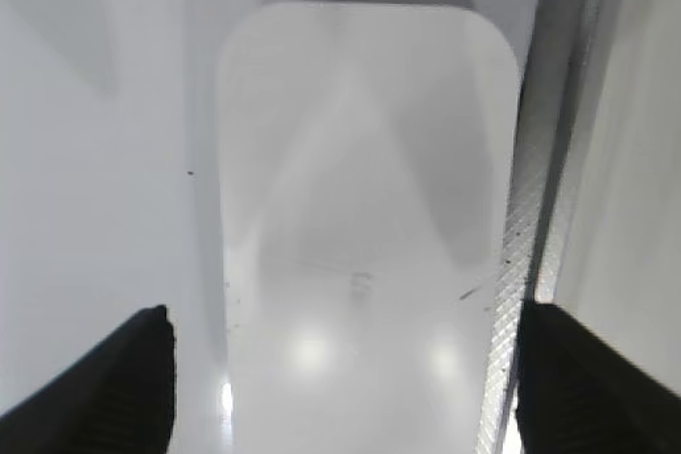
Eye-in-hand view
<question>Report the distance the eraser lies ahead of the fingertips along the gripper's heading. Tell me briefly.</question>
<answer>Around 20mm forward.</answer>
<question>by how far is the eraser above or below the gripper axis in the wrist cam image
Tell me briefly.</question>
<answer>Should be 10mm up.</answer>
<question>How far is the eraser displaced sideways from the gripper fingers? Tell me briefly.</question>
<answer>6mm right, more or less.</answer>
